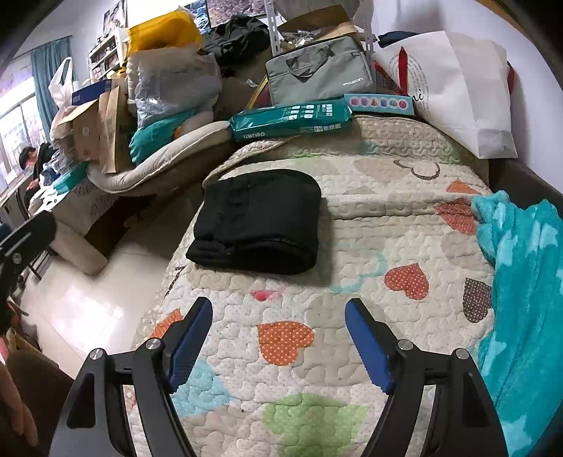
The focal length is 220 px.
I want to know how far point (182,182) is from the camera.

57.7 cm

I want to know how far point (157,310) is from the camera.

27.8 cm

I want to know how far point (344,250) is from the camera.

29.5 cm

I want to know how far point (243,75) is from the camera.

76.4 cm

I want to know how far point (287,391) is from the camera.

17.6 cm

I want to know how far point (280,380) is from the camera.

18.6 cm

